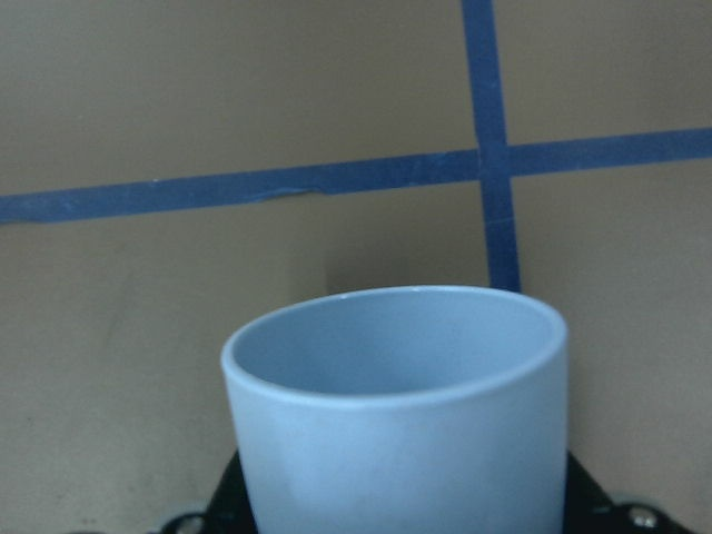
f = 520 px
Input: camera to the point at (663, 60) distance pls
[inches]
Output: 6 in.
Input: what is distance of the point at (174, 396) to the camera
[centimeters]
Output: The depth is 17 cm.
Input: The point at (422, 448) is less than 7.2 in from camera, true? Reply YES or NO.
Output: YES.
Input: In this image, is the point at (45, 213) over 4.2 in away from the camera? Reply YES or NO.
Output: YES.
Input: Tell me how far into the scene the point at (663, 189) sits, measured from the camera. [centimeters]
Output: That's 17 cm.
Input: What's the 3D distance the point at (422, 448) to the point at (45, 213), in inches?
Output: It comes to 5 in.
